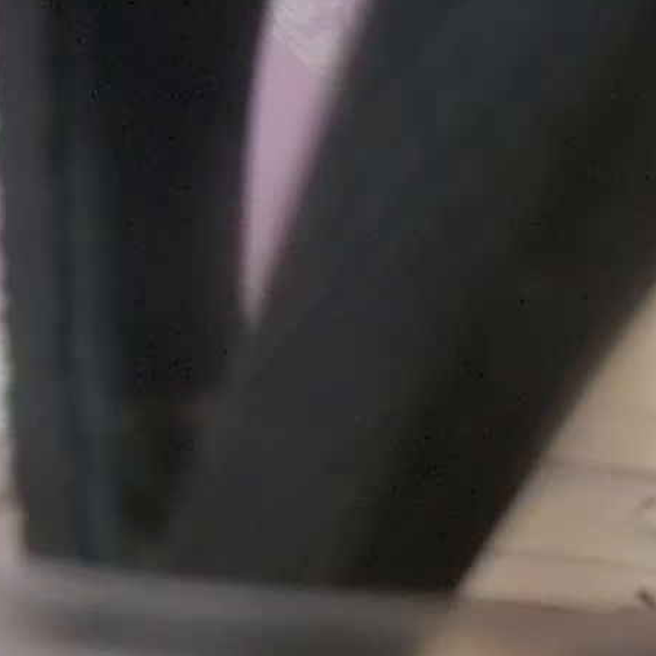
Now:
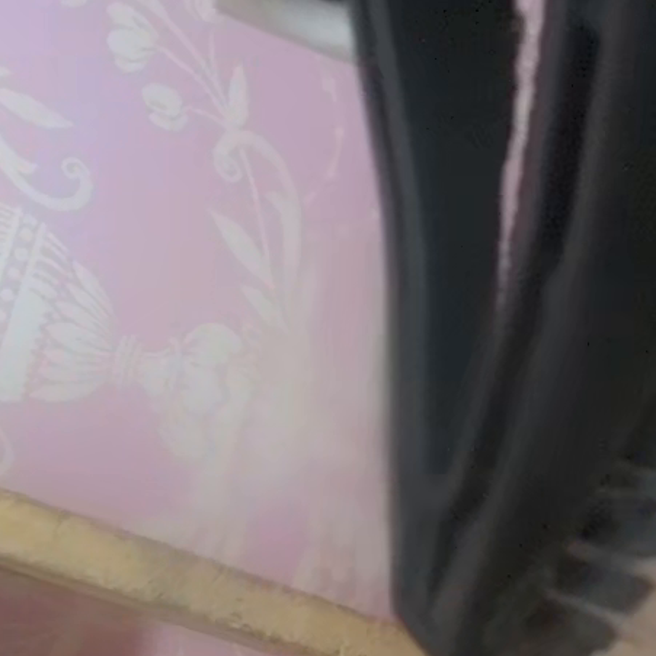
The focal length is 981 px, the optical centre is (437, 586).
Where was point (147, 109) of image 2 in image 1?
out of view
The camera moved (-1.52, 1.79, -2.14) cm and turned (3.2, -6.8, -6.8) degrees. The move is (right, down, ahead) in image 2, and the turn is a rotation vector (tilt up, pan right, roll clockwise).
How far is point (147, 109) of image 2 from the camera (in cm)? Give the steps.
Same point in image 1: out of view, so can't triangulate
Depth by eye ≈ 44.9 cm
